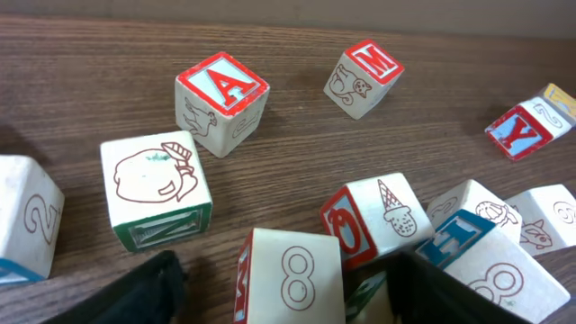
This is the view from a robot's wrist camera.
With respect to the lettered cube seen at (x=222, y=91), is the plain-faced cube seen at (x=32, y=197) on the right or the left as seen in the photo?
left
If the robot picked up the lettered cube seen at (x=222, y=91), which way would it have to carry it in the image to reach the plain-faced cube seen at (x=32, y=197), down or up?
down
